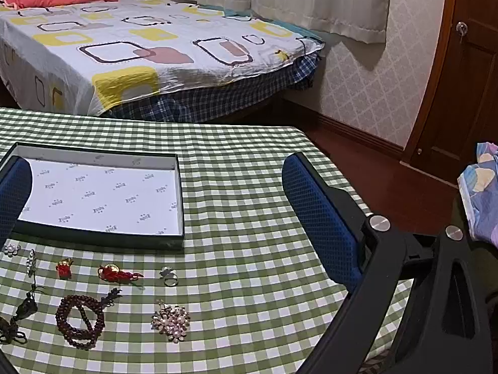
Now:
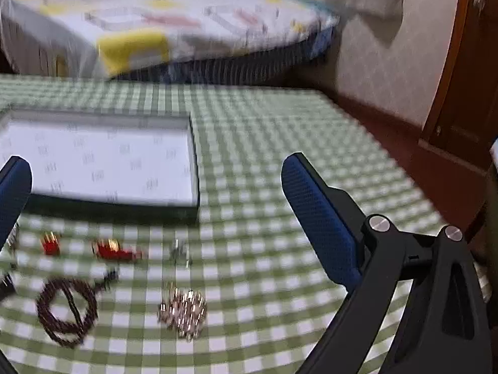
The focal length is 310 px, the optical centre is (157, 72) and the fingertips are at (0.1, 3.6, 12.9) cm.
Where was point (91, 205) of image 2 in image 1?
[94, 234]
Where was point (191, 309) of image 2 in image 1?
[177, 318]
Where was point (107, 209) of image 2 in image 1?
[107, 238]
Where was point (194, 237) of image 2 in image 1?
[180, 262]
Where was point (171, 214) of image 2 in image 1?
[161, 243]
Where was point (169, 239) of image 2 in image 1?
[160, 264]
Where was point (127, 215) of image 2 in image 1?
[124, 244]
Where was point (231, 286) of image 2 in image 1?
[209, 302]
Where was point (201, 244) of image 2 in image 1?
[185, 268]
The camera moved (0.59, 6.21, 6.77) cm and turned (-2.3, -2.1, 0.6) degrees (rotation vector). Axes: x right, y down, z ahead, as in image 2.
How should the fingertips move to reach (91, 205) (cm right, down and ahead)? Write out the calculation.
Match in image 1: (94, 234)
Lens distortion: too large to triangulate
Depth by eye ≈ 32.7 cm
Right of the camera ≈ -7.5 cm
Down from the camera ≈ 15.3 cm
From the fingertips = (right, down, depth) - fingertips = (-7.5, 15.3, 32.7) - (0.1, 3.6, 12.9) = (-7.6, 11.7, 19.8) cm
Between the fingers? no
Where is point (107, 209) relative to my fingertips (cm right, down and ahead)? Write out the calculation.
Match in image 1: (107, 238)
Lens distortion: too large to triangulate
Depth by eye ≈ 32.8 cm
Right of the camera ≈ -5.8 cm
Down from the camera ≈ 15.7 cm
From the fingertips = (right, down, depth) - fingertips = (-5.8, 15.7, 32.8) - (0.1, 3.6, 12.9) = (-5.9, 12.1, 19.9) cm
Between the fingers? no
